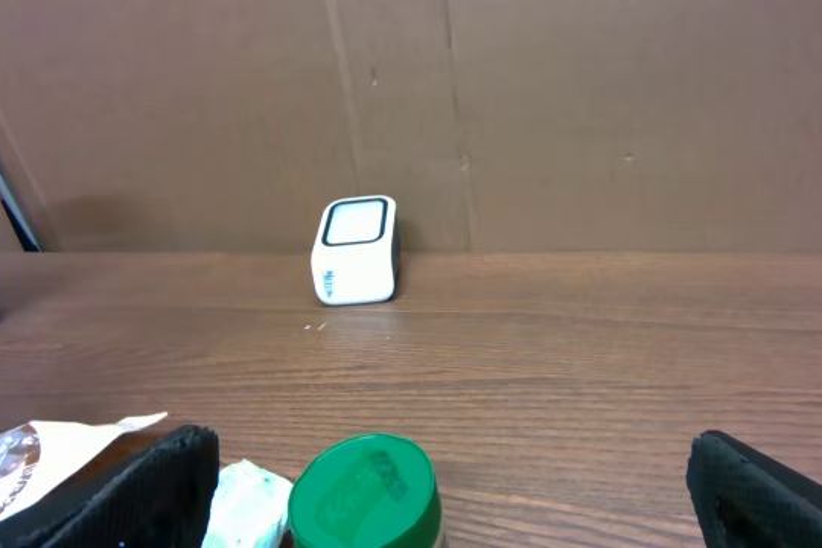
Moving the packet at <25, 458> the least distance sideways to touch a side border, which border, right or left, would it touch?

Left.

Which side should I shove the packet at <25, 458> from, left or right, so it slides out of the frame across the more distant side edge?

Left.

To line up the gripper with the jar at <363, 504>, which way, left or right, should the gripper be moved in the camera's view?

Left.

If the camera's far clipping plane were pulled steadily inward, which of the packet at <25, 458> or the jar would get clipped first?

The packet.

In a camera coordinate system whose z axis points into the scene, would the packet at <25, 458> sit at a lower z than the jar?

No.

